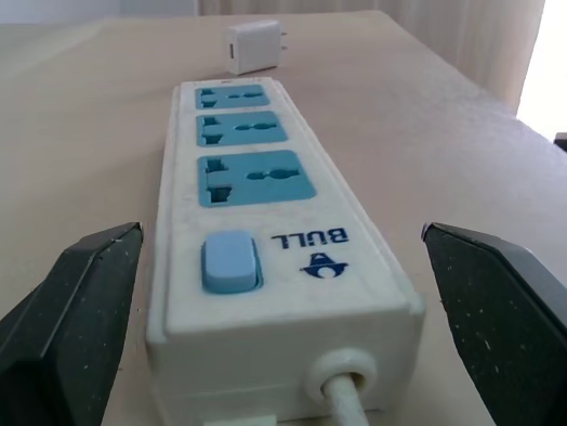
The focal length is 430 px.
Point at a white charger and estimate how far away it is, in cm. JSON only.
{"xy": [254, 46], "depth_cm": 34.5}
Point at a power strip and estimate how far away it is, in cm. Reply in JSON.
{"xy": [263, 260], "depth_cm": 10.0}
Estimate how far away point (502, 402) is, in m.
0.07
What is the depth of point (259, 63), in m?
0.35
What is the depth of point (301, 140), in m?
0.16
